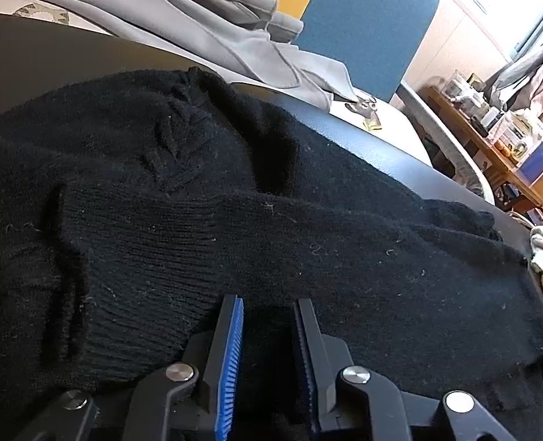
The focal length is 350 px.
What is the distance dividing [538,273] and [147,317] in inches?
23.09

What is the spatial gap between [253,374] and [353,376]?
0.150 ft

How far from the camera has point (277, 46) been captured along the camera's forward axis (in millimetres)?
654

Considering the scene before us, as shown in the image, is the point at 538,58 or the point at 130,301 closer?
the point at 130,301

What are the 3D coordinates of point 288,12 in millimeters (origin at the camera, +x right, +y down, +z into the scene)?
(42, -488, 702)

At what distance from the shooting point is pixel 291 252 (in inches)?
5.66

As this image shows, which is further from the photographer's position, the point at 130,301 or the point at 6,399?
the point at 130,301

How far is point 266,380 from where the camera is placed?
11.0 centimetres

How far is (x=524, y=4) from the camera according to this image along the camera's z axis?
42.00 inches

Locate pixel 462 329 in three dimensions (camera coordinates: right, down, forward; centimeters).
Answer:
(11.0, 6.3, 16.9)

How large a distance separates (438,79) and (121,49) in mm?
1379

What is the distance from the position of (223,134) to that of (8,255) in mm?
129

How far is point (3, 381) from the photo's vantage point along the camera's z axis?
65 mm

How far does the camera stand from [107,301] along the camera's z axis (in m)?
0.09

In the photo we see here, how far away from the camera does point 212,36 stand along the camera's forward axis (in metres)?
0.51

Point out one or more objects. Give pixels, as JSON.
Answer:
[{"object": "white sheet", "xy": [25, 13]}]

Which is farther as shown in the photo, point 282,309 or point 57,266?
point 282,309

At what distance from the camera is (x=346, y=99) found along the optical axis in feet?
2.17
